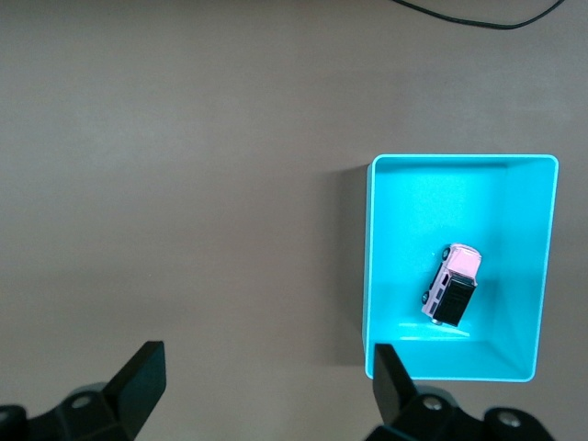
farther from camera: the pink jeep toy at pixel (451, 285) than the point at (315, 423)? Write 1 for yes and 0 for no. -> 0
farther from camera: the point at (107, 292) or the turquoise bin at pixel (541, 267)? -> The point at (107, 292), by depth.
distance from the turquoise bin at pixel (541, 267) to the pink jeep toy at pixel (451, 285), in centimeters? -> The distance is about 11.8 cm.
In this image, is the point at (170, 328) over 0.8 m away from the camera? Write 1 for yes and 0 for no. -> 0
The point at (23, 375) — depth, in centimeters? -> Looks like 64.1 cm.
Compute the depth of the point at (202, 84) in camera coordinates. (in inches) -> I'd say 21.5 in.
